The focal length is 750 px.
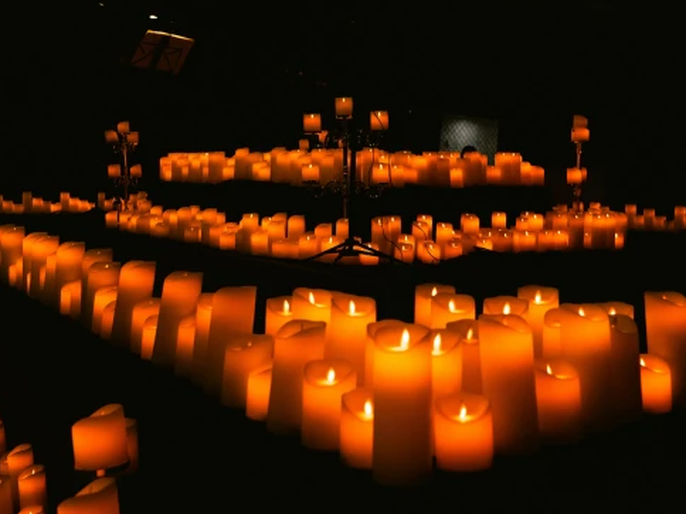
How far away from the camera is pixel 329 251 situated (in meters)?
2.92

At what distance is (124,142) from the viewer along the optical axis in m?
5.42

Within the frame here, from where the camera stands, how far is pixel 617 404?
1.07 meters

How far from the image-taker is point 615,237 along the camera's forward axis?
12.2 ft

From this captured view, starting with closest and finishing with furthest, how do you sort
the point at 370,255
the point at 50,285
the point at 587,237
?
the point at 50,285
the point at 370,255
the point at 587,237

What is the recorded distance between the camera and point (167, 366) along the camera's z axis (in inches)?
58.9

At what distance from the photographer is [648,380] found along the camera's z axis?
3.79ft

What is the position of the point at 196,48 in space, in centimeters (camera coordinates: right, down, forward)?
(-145, -207, 752)

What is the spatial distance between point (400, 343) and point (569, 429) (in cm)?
32

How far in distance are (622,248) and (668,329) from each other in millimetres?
2631

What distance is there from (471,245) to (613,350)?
2.44 meters

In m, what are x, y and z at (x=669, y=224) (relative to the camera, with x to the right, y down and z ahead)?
(2.04, -0.20, 4.59)

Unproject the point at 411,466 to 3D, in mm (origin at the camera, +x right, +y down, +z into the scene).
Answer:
(83, 252, 891)

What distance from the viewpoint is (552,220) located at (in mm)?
3792

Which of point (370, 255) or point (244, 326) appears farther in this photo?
point (370, 255)

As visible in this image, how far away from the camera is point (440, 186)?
162 inches

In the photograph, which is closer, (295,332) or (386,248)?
(295,332)

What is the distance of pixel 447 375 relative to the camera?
996mm

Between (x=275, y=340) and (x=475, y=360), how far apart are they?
29 centimetres

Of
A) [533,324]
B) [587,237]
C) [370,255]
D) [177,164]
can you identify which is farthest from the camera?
[177,164]

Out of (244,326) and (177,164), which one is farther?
(177,164)

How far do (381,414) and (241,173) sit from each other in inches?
156

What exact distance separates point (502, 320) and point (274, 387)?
345mm
